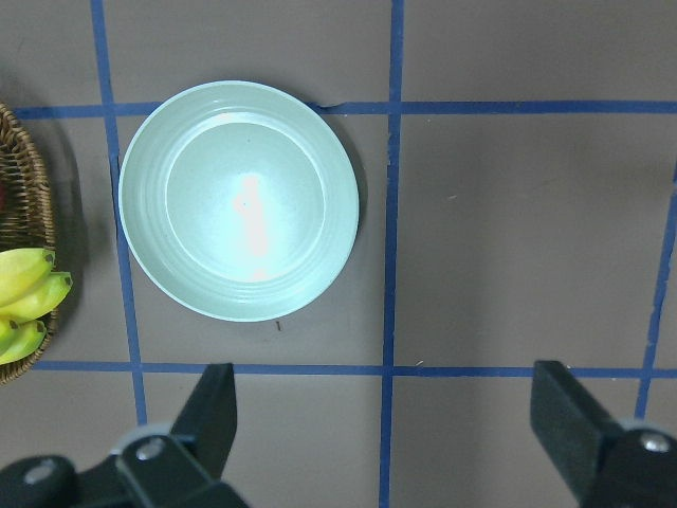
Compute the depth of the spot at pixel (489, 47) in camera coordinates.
approximately 391 mm
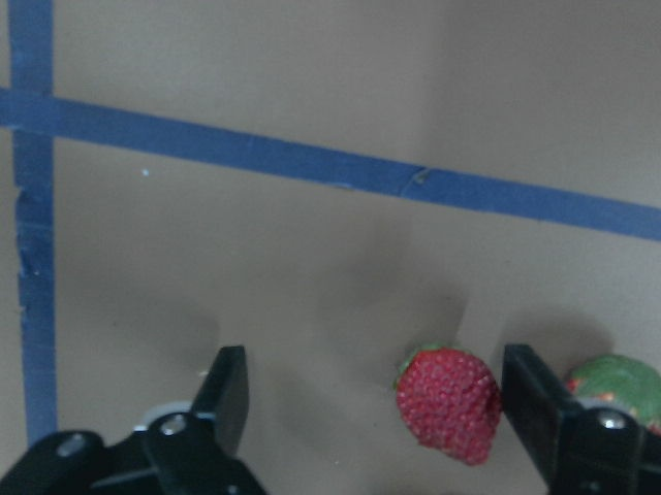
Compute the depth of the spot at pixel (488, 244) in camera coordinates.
approximately 144 mm
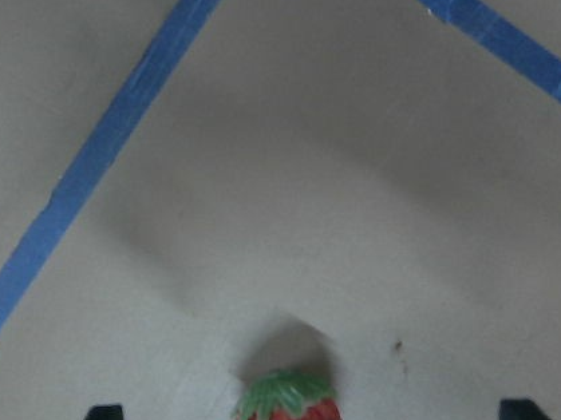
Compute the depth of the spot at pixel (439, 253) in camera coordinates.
approximately 192 mm
